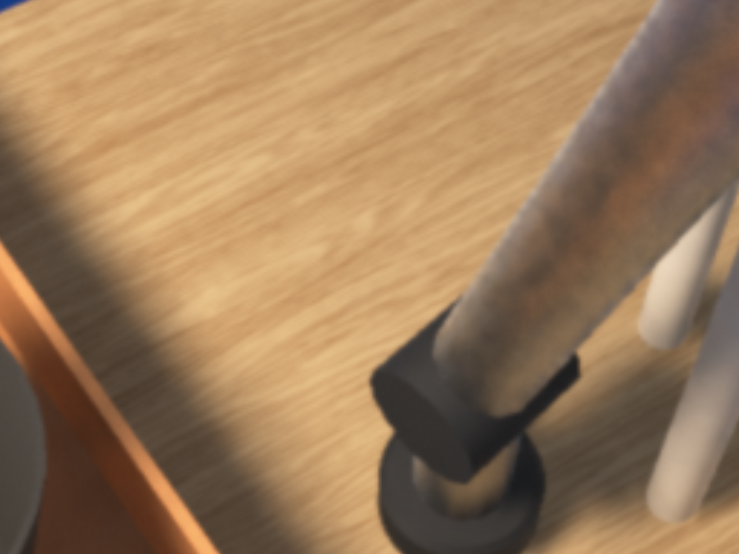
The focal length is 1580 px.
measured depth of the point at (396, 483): 29.4 inches.
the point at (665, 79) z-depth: 15.5 inches.
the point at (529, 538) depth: 29.7 inches.
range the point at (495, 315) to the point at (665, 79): 6.9 inches.
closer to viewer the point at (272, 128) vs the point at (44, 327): The point at (44, 327).
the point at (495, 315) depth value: 21.9 inches.
